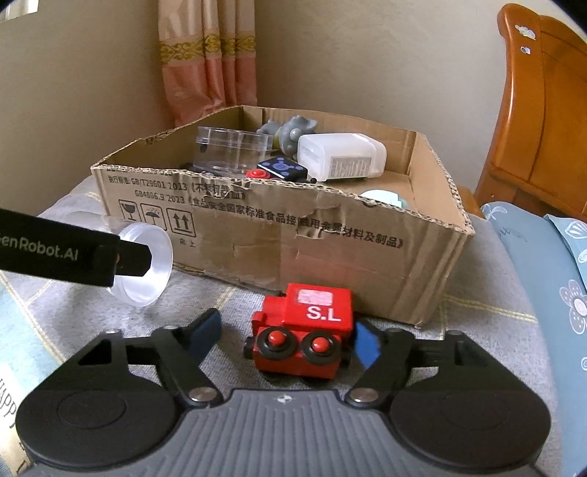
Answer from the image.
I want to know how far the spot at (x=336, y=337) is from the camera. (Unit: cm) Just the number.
11.7
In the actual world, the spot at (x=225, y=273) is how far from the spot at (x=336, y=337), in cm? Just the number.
9.0
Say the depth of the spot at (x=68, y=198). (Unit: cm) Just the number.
27.1
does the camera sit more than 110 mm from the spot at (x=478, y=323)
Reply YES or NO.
YES
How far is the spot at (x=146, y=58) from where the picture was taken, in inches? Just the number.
19.7
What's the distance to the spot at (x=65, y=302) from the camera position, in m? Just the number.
0.160
